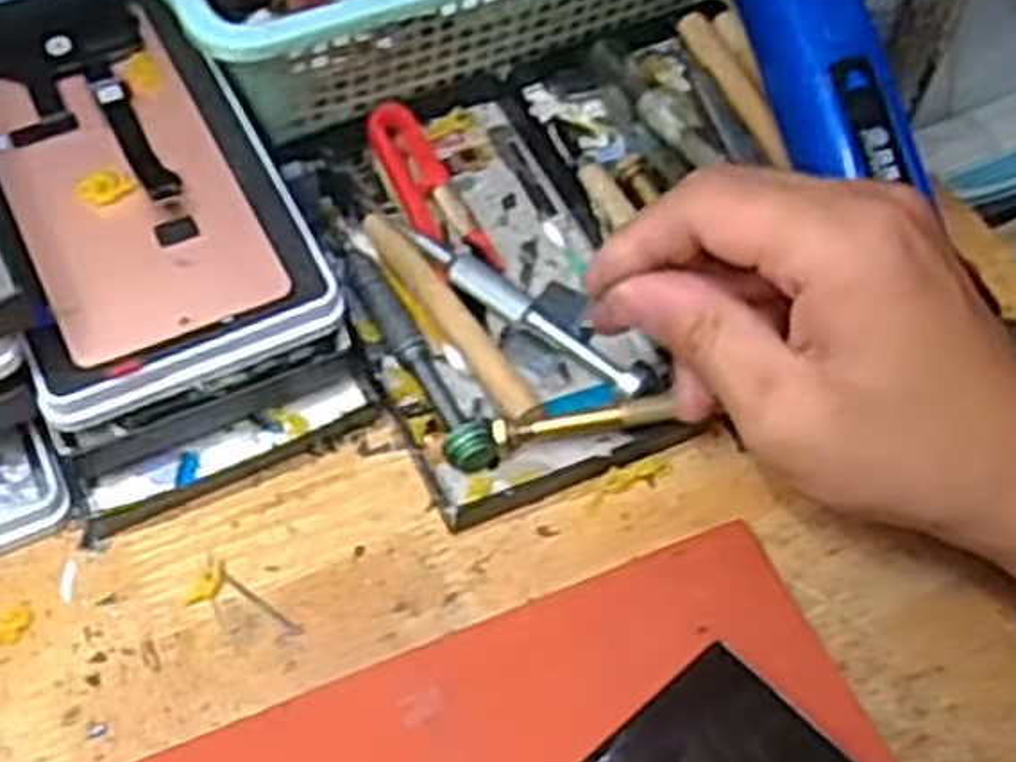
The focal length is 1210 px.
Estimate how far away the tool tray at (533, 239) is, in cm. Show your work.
Opposite edges: (316, 162), (740, 29)
Real size ~ 15.9 cm
Size in the image = sqrt((740 - 316)**2 + (162 - 29)**2) = 444 px
Distance = focal length * real size / size in the image = 1210 * 15.9 / 444 = 43.3 cm
